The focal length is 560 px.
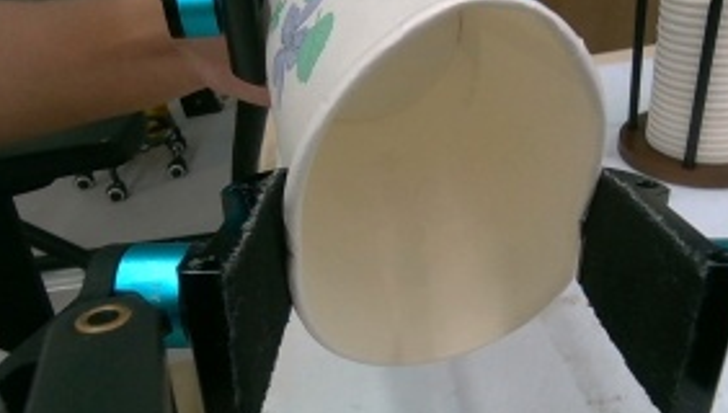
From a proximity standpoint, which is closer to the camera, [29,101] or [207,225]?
[29,101]

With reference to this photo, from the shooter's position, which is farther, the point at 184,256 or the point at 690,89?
the point at 690,89

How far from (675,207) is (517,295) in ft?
0.851

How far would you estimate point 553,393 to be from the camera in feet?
0.750

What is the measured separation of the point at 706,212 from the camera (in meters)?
0.319

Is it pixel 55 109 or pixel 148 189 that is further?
pixel 148 189

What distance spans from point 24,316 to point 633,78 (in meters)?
0.534

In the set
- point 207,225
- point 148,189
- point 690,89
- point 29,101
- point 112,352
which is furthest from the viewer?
point 148,189

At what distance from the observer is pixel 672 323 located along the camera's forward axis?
0.254ft

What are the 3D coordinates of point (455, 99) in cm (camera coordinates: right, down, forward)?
(2.3, -2.7, 14.4)

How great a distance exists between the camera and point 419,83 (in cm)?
15.2

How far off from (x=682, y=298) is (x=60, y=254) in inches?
68.44

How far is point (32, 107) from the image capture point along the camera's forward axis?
35.6 cm

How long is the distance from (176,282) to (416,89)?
0.305 ft

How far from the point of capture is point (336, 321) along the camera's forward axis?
104 mm

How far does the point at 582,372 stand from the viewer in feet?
0.773

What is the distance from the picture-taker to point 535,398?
22.8 centimetres

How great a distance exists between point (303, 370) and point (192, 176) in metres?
1.839

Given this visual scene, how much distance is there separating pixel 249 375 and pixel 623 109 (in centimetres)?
45.1

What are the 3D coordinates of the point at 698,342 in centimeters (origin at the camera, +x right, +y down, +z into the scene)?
(4.6, 1.9, 7.3)

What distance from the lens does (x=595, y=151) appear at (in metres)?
0.100

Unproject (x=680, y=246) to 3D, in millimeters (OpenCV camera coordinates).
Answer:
(44, 6, 76)

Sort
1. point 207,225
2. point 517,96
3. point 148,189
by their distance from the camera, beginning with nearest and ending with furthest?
point 517,96 → point 207,225 → point 148,189
